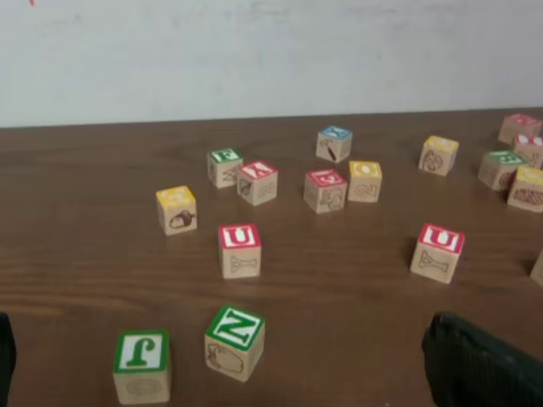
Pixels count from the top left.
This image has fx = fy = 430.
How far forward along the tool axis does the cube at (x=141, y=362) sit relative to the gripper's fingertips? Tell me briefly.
Around 10.5 centimeters to go.
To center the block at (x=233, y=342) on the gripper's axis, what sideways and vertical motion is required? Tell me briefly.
It's 1.1 centimeters to the right and 12.4 centimeters down.
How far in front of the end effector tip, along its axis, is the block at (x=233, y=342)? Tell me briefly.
About 11.8 centimeters.
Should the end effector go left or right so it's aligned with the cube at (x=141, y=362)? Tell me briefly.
The answer is left.
